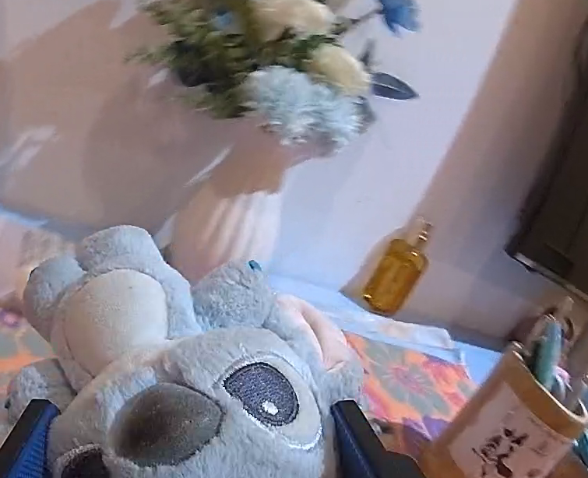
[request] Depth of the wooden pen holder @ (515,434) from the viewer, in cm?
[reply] 29.0
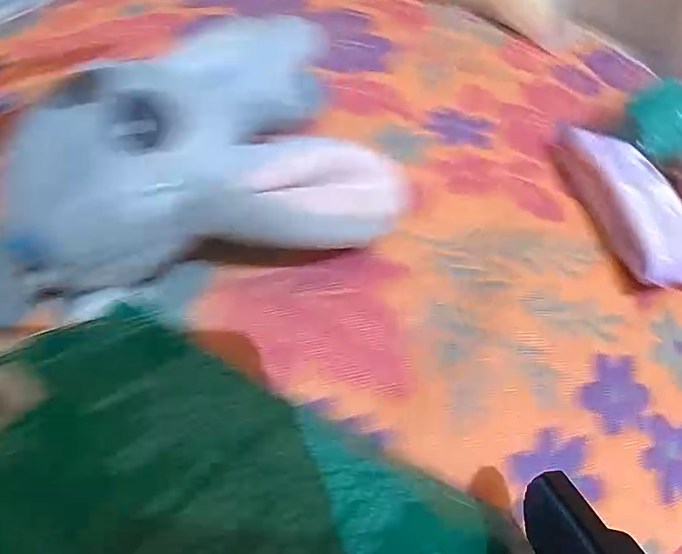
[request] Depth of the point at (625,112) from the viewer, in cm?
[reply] 22.2
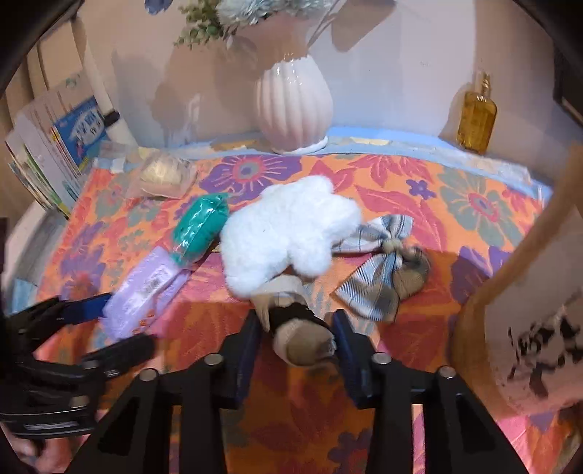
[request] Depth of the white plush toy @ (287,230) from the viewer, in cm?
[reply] 12.9
